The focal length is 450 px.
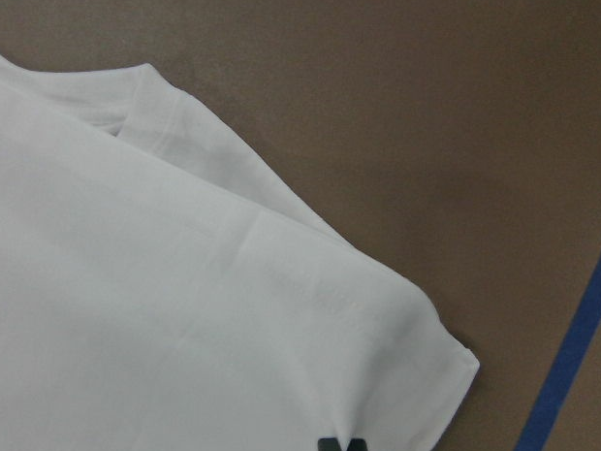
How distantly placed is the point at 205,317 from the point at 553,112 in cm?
18.0

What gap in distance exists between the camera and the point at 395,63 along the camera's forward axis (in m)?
0.210

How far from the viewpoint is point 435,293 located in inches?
7.72

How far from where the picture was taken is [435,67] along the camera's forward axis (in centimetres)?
20.7

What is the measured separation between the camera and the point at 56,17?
0.242 m

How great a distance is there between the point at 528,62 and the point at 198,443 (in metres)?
0.226

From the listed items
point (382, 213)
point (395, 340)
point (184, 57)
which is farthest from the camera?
point (184, 57)

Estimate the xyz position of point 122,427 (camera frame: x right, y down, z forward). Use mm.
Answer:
(-83, 94, 209)

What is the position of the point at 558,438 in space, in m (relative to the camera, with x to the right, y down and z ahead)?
(0.106, 0.088, 0.183)

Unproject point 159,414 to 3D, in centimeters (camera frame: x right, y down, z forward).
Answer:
(-6.5, 8.7, 20.6)

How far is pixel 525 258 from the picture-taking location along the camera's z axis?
19.2cm

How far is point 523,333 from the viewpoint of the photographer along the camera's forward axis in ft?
0.619

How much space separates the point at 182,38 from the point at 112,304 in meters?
0.137

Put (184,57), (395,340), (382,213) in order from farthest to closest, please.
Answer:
(184,57), (382,213), (395,340)

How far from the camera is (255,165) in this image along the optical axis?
21.3 centimetres

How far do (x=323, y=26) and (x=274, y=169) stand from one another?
2.91 inches

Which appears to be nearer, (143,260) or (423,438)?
(423,438)

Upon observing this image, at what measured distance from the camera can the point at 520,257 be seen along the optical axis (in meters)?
0.192

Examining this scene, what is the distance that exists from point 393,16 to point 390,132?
0.057 meters

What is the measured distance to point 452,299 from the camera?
0.195m

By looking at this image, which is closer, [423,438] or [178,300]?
[423,438]

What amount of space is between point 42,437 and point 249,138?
0.175 m

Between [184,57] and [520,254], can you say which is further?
[184,57]
